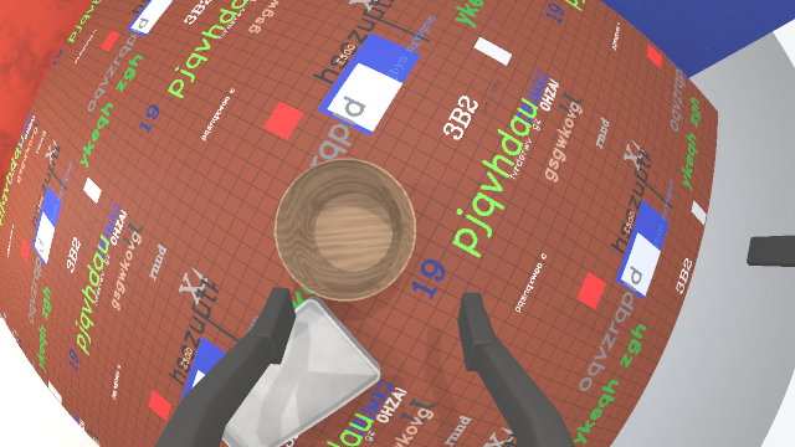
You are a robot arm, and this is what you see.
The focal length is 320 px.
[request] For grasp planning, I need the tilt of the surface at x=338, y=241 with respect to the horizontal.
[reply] Roughly 0 degrees
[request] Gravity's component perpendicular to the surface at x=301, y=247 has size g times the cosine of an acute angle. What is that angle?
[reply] Roughly 78 degrees
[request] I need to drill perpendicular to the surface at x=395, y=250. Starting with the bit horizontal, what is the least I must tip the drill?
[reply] Roughly 14 degrees
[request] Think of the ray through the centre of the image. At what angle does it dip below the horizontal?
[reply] Roughly 86 degrees
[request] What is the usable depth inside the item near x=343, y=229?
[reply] Roughly 2.3 inches
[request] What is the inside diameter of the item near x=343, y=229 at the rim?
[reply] Roughly 3.2 inches
